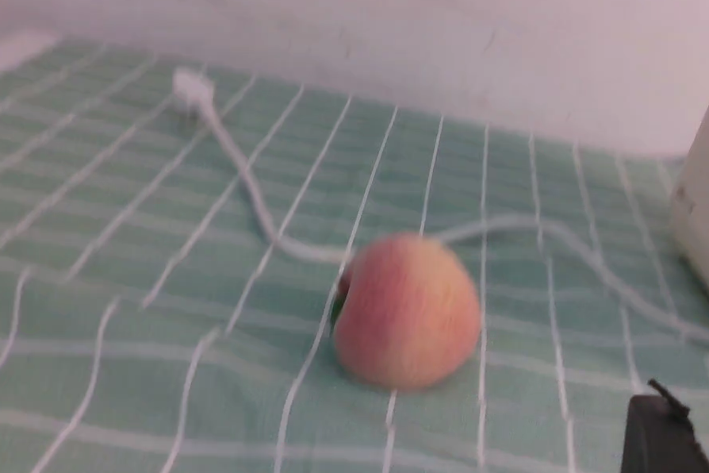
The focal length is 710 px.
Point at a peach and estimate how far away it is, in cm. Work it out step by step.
Position in the image: (407, 309)
Endpoints: (407, 232), (407, 391)
Apparent size = 391 − 232 = 159 px
True size ≈ 7.9 cm
Depth = focal length × true size ÷ apparent size = 710 × 7.9 ÷ 159 = 35.3 cm
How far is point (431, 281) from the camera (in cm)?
34.6
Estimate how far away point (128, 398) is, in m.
0.314
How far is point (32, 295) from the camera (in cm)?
33.8
